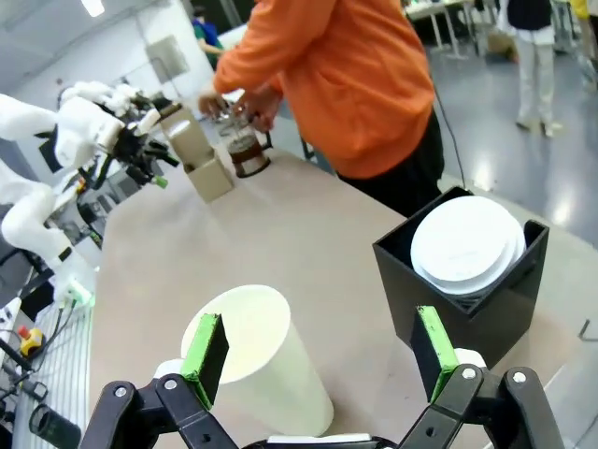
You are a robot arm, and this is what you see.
<question>Does this frame include the cup? Answer yes or no.</question>
<answer>yes</answer>
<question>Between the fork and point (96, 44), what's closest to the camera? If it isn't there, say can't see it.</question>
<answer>can't see it</answer>
